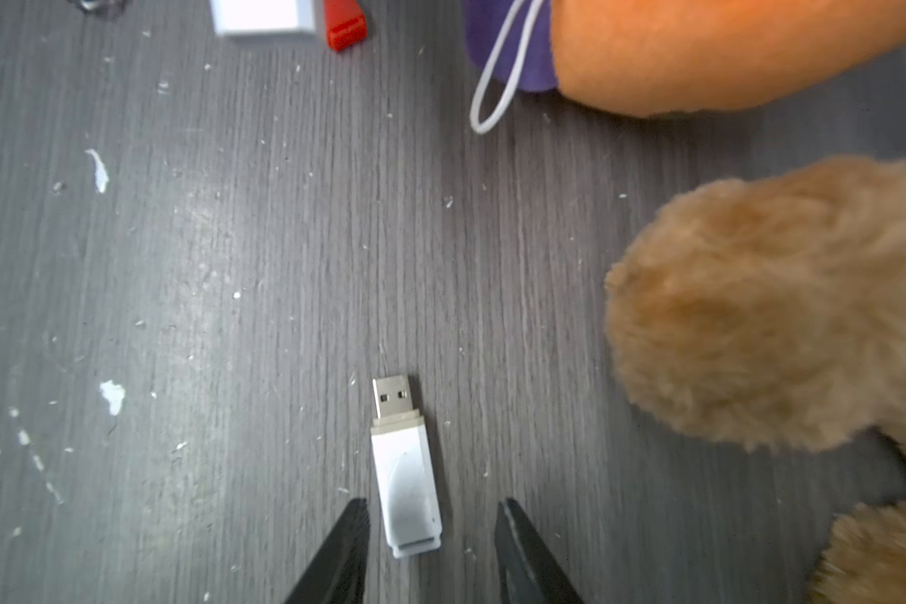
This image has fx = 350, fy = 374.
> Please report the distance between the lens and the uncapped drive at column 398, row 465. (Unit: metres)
0.113
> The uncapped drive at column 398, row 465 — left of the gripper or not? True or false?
True
